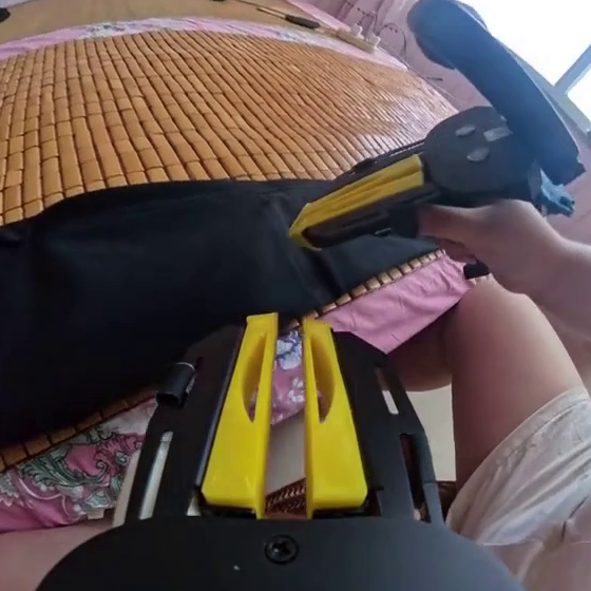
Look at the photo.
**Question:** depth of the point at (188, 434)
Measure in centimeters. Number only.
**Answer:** 6.9

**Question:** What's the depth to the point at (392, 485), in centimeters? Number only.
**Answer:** 5.9

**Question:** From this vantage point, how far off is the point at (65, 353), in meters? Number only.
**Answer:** 0.190

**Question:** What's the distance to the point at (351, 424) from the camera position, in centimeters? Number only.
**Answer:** 7.5

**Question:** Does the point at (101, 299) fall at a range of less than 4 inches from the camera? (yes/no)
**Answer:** No

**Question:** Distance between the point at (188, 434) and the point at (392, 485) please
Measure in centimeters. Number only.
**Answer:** 5.3

